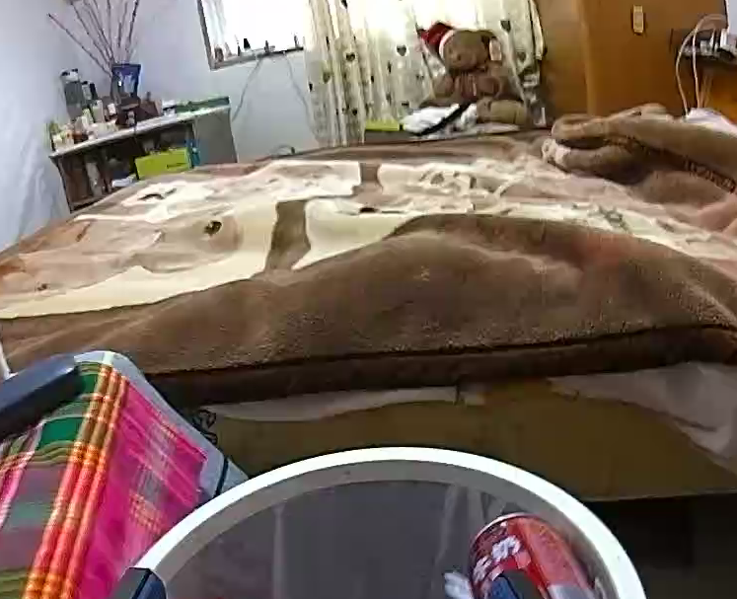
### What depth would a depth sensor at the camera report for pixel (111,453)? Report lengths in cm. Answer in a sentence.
The depth is 40.6 cm.

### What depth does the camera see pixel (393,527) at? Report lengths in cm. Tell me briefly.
32.8 cm or so.

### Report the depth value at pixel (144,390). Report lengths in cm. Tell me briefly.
Roughly 53.7 cm from the viewpoint.

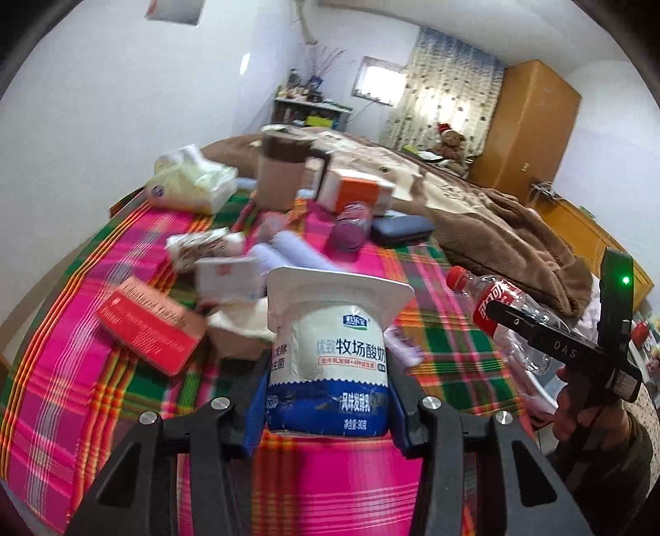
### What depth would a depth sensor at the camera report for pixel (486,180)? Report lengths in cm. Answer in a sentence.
The depth is 179.8 cm.

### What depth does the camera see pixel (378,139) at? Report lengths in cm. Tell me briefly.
234.4 cm or so.

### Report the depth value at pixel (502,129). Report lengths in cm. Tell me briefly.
Roughly 153.3 cm from the viewpoint.

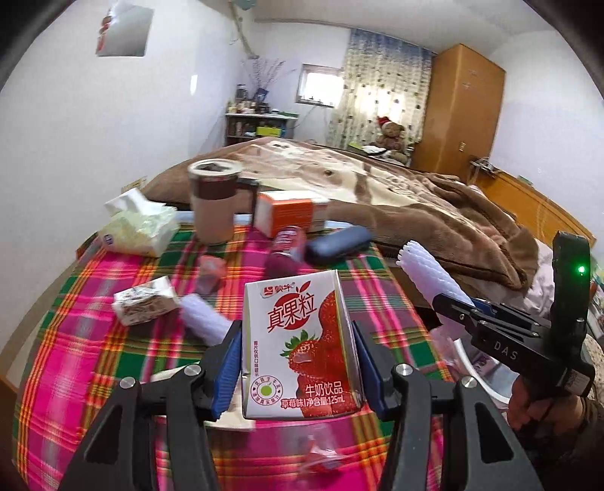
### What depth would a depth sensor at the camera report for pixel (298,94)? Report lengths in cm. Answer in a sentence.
The depth is 214.3 cm.

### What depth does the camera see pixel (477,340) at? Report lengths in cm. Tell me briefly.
12.3 cm or so.

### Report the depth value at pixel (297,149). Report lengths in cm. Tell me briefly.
Roughly 150.6 cm from the viewpoint.

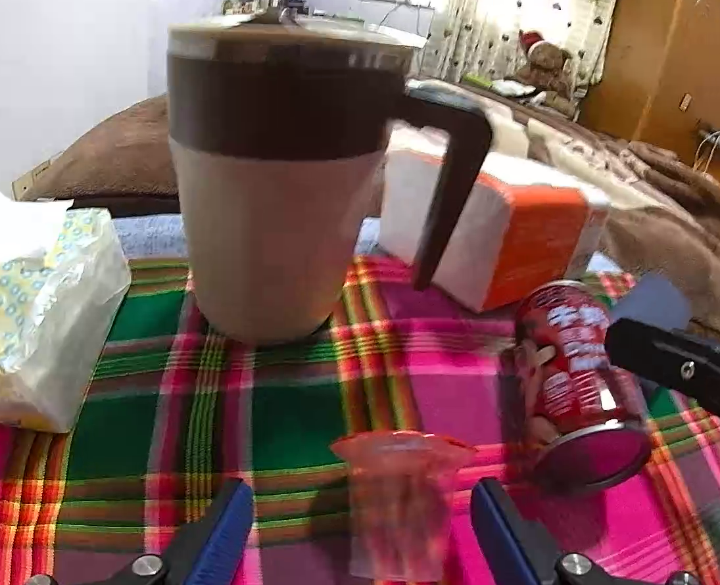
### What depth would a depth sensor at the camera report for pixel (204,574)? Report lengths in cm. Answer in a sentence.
The depth is 6.6 cm.

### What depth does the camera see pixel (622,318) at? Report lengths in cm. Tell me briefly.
12.2 cm or so.

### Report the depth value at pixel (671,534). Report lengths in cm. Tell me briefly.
Roughly 12.0 cm from the viewpoint.

